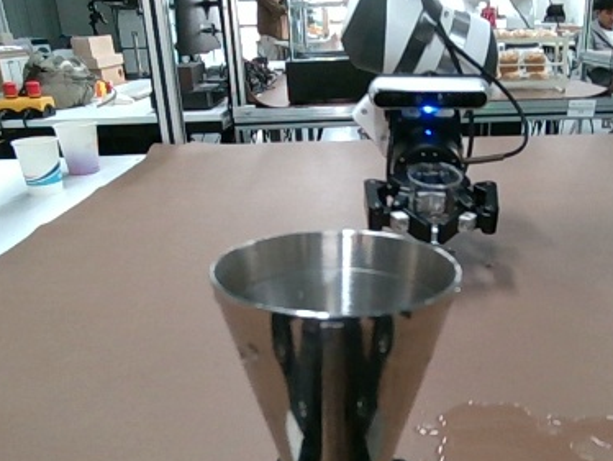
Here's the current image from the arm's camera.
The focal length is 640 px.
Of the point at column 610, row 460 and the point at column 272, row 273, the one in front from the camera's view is the point at column 272, row 273.
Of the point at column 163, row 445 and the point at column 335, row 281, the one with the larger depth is the point at column 163, row 445.
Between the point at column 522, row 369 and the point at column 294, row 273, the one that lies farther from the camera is the point at column 522, row 369.
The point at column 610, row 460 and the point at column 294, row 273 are 11.4 inches apart.
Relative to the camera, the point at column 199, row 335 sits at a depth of 20.8 inches.
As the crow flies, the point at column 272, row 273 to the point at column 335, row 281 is 0.6 inches.
